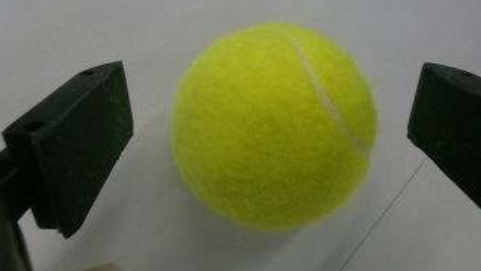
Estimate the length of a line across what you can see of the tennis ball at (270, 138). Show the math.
Physical span ≈ 5.6 cm
Edge pixels: (251, 225), (295, 26)
Apparent span = √((295 - 251)² + (225 - 26)²) = 204 px
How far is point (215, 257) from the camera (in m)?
0.12
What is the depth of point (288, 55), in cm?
7.9
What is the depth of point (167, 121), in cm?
13.0
